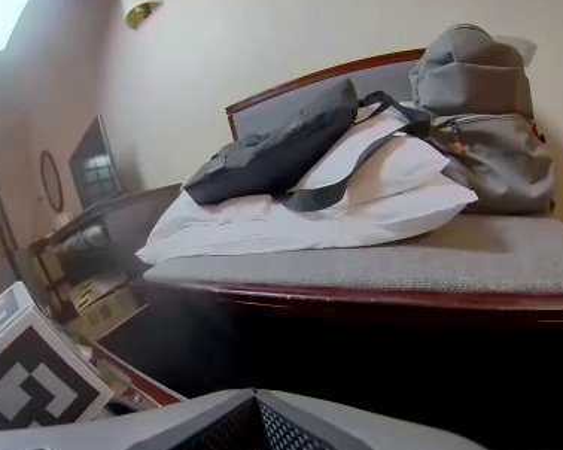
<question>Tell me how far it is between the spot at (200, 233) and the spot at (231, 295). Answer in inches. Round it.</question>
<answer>Approx. 10 inches.</answer>
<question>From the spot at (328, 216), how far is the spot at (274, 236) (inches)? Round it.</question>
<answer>Approx. 4 inches.</answer>
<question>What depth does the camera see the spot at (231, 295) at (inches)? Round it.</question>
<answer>Approx. 12 inches.</answer>
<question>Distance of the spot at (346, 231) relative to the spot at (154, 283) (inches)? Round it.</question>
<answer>Approx. 15 inches.</answer>
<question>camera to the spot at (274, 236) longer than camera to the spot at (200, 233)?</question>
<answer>No.</answer>
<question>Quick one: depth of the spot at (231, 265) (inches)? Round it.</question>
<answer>Approx. 15 inches.</answer>
